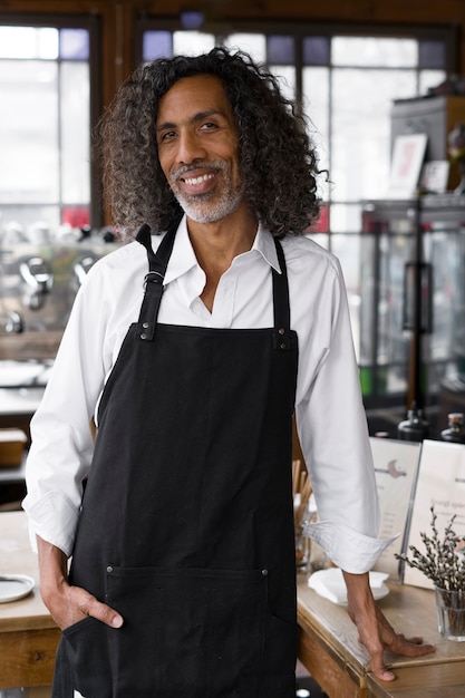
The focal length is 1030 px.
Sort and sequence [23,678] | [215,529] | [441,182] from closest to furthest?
[215,529] → [23,678] → [441,182]

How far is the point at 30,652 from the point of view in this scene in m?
1.96

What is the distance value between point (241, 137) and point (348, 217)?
16.7 ft

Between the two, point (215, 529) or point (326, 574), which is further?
point (326, 574)

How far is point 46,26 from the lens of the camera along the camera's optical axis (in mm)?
6242

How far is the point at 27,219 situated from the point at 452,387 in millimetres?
2796

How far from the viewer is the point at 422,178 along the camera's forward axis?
19.3 feet

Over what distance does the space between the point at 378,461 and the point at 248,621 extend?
0.70m

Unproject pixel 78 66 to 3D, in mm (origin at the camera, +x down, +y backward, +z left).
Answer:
(-1729, -6297, 941)

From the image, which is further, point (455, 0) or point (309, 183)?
point (455, 0)

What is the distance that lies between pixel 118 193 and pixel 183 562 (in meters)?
0.72

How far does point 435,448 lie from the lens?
216 cm

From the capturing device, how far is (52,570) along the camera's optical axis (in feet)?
5.73

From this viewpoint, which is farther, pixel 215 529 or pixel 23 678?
pixel 23 678

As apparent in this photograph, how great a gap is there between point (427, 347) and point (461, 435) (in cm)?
350

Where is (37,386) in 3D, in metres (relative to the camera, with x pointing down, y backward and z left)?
(0.16, -4.41, 0.84)

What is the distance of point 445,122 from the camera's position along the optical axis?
5.78 metres

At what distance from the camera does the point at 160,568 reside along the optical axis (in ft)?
5.46

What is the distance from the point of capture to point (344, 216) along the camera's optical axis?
22.4ft

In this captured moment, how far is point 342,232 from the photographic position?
22.3 feet

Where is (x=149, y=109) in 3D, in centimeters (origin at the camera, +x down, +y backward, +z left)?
(-43, -184, 15)

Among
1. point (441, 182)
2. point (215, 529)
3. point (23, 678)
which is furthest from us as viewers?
point (441, 182)

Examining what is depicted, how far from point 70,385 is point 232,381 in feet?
0.94
